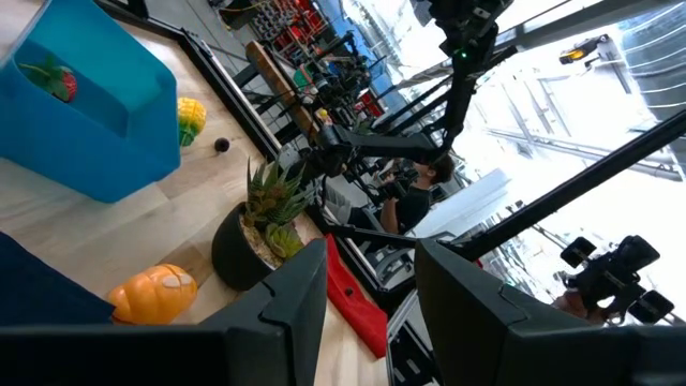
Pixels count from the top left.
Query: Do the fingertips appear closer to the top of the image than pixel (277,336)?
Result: Yes.
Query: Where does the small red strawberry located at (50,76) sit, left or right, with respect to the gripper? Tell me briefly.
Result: Easy: left.
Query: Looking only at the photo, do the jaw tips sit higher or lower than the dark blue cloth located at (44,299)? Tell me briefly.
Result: The jaw tips are higher in the photo.
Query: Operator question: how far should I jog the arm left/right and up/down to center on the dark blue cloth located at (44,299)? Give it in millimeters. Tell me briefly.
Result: Approximately 189 mm left and 72 mm down.
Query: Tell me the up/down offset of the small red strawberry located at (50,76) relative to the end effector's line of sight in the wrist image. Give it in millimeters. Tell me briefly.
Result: Approximately 51 mm up.
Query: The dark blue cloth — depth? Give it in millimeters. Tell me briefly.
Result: 204 mm.
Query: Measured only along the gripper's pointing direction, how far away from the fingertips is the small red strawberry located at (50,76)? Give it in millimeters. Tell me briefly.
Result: Something like 204 mm.
